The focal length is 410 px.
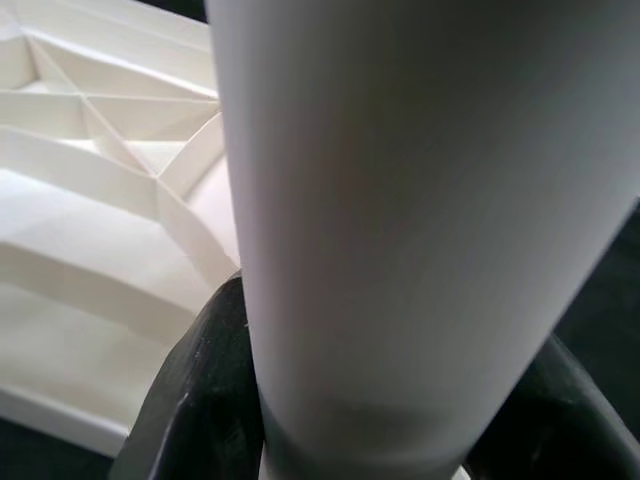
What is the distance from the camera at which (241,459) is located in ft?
0.19

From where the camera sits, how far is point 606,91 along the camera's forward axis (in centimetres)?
3.9

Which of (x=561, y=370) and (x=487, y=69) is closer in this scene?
(x=487, y=69)

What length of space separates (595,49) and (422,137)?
17 millimetres

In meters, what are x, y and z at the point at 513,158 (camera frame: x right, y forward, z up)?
(0.020, 0.042, 0.008)

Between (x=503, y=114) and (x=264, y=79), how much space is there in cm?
2.5

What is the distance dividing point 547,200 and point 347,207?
0.88 inches

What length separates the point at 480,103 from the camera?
0.04 metres

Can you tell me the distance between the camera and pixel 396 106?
0.130ft

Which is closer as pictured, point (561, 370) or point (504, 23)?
point (504, 23)

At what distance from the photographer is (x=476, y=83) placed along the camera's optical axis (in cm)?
3.8

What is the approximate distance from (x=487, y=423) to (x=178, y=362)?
47mm

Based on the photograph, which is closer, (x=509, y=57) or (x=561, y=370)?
(x=509, y=57)

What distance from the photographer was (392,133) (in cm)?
4.1

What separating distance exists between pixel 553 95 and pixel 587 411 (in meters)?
0.05

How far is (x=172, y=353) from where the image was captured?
6.5cm

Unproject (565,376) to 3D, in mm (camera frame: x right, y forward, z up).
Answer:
(36, 59, -21)

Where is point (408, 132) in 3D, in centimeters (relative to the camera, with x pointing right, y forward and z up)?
(0.9, 4.1, 1.0)

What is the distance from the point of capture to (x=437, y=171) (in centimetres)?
4.2

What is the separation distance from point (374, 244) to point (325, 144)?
13mm

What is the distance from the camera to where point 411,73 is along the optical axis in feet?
0.12
